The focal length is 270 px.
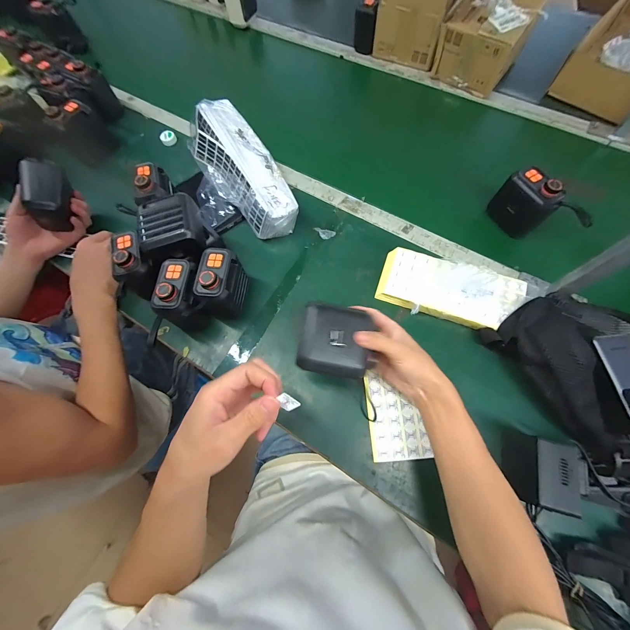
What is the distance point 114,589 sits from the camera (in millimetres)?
280

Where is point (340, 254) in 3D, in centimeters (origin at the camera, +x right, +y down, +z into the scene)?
(4.8, -11.4, 51.0)

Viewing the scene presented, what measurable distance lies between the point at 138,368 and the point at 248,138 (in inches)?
21.01

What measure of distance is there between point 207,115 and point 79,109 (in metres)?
0.246

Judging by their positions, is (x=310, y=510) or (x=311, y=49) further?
(x=311, y=49)

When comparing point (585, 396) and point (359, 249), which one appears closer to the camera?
point (585, 396)

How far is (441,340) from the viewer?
45.3 cm

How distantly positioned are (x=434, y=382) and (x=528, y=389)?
0.590 ft

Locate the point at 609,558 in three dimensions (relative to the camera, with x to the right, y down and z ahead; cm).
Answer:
(34.4, 28.5, 31.6)

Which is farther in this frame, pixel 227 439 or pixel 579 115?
pixel 579 115

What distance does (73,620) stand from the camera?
0.268 meters

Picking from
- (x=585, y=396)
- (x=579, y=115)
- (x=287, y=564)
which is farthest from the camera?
(x=579, y=115)

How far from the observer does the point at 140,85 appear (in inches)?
34.16

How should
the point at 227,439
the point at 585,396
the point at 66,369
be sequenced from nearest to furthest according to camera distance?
the point at 227,439
the point at 585,396
the point at 66,369

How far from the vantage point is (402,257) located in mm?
465

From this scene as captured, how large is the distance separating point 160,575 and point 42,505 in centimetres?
28.1

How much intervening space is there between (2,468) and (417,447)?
1.587 feet

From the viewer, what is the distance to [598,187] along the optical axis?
55.9cm

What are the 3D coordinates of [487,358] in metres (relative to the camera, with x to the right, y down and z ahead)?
(0.272, 0.068, 0.427)

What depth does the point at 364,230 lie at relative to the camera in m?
0.523

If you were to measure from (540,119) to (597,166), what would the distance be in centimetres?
16.0

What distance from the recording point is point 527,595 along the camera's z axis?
24.9 cm

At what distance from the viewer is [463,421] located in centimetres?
31.3
